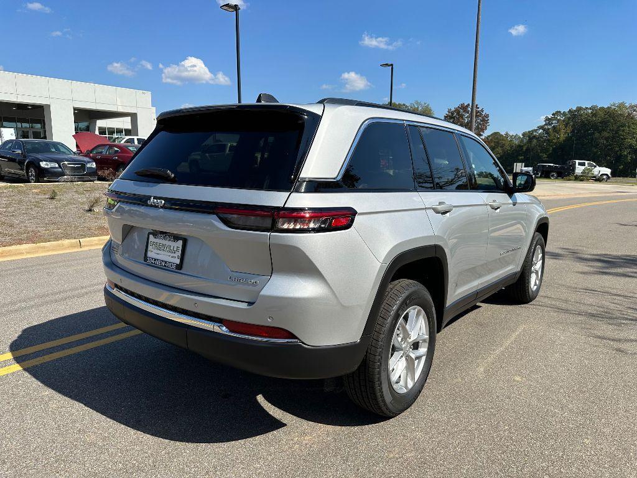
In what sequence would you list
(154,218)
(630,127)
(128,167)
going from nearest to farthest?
(154,218) < (128,167) < (630,127)

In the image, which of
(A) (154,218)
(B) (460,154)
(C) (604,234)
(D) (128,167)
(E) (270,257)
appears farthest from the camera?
(C) (604,234)

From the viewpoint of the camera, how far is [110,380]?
3.35 metres

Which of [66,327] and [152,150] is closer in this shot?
[152,150]

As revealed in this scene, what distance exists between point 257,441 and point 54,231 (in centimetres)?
788

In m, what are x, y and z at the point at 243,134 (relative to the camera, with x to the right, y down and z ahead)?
(-0.44, -0.61, 2.72)

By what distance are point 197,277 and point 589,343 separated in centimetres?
364

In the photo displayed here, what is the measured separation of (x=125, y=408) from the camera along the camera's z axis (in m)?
2.98

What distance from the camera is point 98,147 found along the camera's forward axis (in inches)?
802

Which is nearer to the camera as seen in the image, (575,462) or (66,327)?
(575,462)

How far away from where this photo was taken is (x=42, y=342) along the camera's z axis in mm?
3994

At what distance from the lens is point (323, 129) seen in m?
2.56

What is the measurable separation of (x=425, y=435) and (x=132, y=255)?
7.01 feet

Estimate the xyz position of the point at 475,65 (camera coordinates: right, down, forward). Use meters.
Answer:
(6.30, -6.98, 18.72)

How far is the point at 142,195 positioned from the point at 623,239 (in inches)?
429

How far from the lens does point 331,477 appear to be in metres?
2.39

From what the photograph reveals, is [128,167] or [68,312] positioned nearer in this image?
[128,167]

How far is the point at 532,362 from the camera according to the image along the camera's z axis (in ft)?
12.6

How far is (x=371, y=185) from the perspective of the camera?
274 cm

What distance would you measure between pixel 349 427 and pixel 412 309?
0.83 m

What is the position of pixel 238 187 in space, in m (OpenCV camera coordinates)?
(-0.43, -0.27, 2.48)

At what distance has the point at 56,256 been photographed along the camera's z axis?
295 inches

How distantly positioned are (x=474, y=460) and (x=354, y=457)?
0.66 metres
